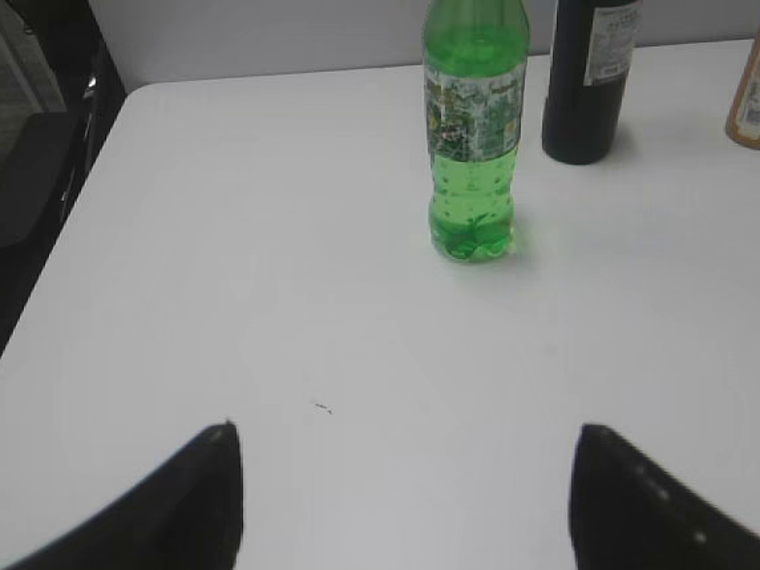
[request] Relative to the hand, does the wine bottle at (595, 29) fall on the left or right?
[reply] right
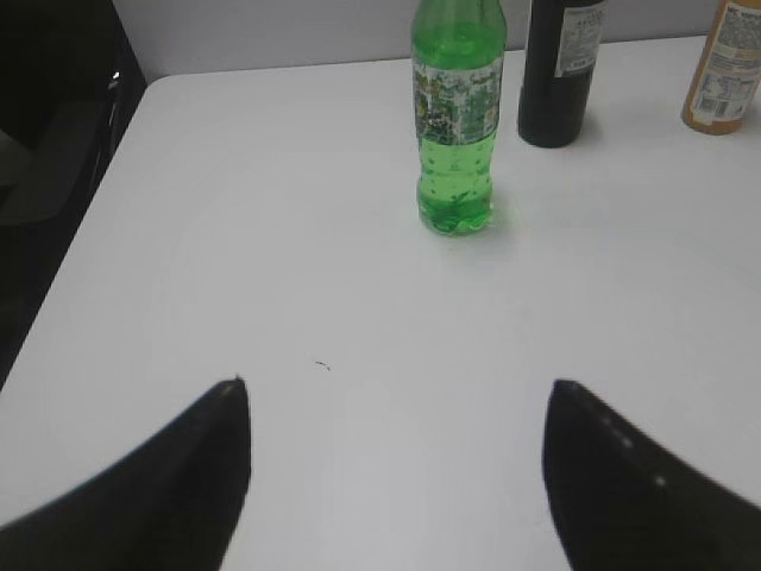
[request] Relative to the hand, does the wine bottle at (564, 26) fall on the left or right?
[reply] right
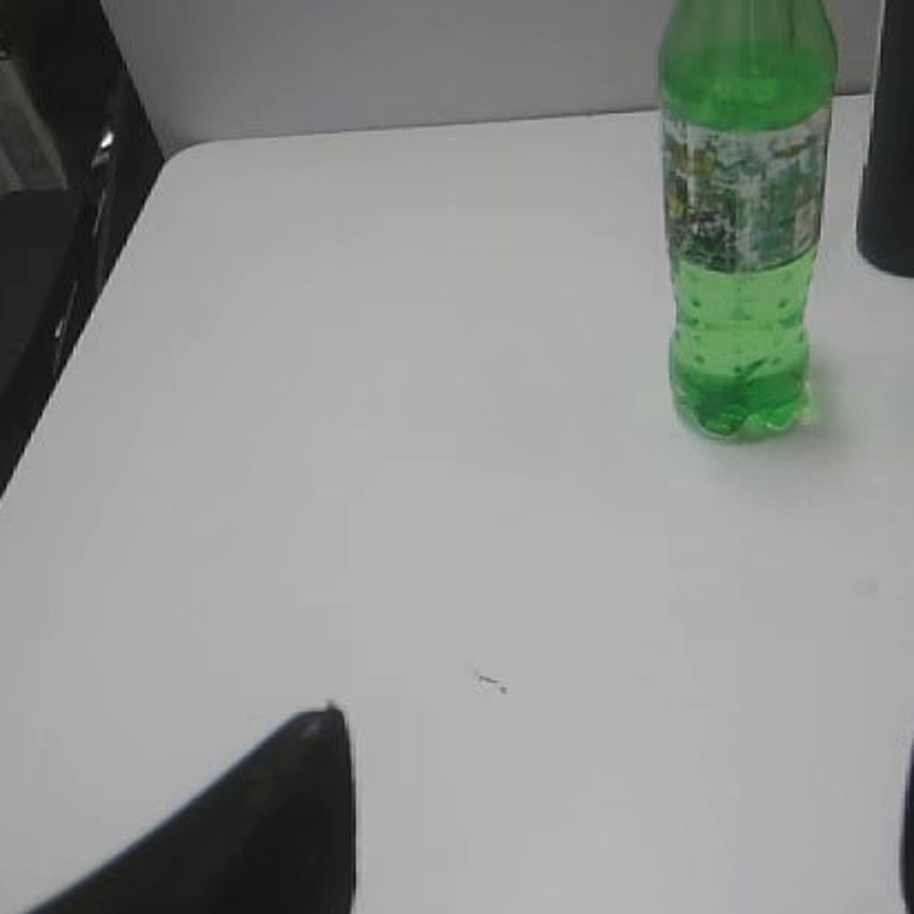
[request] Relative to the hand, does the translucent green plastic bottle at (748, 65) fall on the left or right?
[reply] right
